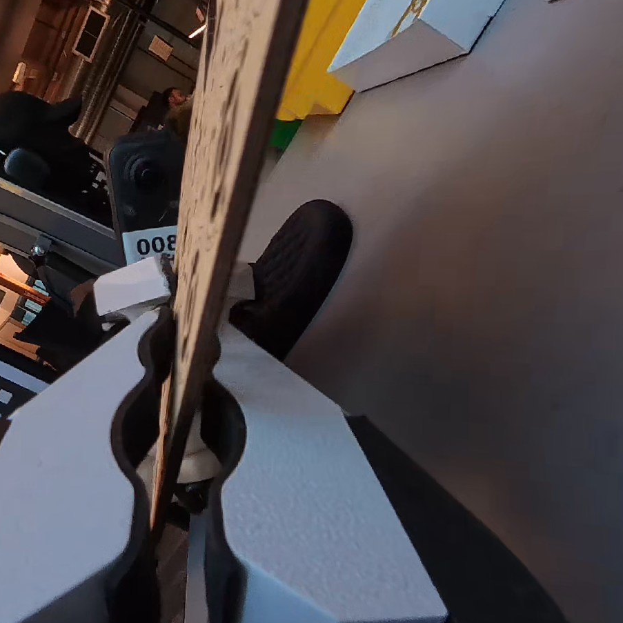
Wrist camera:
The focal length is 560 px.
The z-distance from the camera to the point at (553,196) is 20.2 cm.
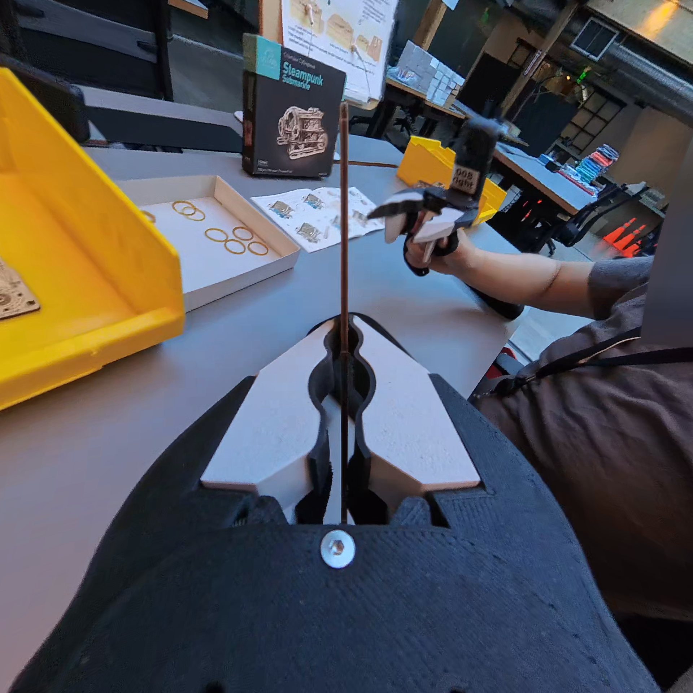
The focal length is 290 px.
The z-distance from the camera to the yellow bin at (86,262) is 28.2 cm.
